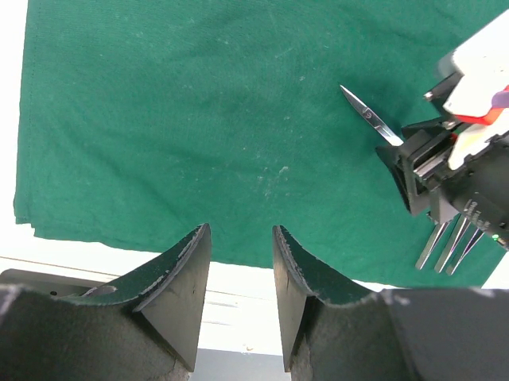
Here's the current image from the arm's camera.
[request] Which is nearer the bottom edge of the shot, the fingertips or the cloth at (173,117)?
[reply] The fingertips.
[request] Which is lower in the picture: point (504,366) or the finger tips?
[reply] Point (504,366).
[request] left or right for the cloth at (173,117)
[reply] Left.
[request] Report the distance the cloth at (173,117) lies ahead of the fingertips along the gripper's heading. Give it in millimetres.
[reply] 141 mm.
